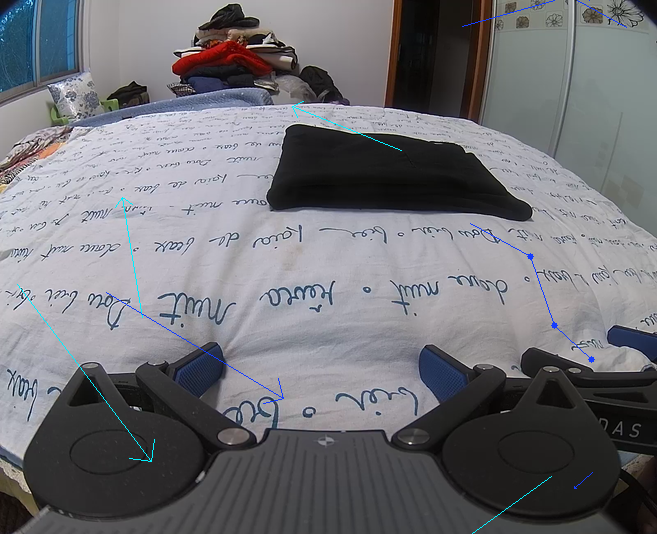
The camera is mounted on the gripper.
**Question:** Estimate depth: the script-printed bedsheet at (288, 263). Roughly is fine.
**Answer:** About 0.19 metres from the camera.

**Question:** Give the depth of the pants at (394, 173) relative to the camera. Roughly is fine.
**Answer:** The pants at (394, 173) sits about 0.26 metres away.

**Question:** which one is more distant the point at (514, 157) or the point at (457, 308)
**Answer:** The point at (514, 157) is the farther one.

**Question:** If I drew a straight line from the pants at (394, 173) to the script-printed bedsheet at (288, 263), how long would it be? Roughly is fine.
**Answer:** About 0.14 metres.

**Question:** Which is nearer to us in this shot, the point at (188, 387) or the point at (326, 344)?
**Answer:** The point at (188, 387) sits closer.

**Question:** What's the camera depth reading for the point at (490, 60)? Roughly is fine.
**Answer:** Approximately 1.16 metres.

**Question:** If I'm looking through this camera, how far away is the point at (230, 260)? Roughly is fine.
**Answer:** The point at (230, 260) sits about 0.19 metres away.

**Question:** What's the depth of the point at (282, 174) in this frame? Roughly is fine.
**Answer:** Around 0.26 metres.

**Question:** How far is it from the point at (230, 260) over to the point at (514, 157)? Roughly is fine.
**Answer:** Looks like 0.58 metres.

